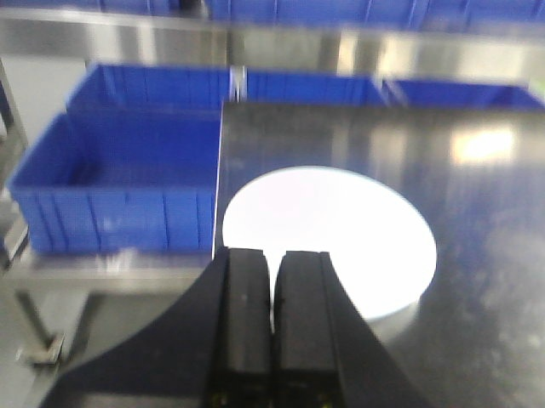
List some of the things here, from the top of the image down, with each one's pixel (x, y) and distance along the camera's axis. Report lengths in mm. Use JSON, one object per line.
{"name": "metal shelf rack", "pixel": [517, 56], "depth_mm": 589}
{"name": "blue plastic bin", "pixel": [123, 87], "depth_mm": 1393}
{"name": "blue plastic bin", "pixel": [93, 181], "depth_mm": 1135}
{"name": "white plate", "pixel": [381, 249], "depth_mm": 388}

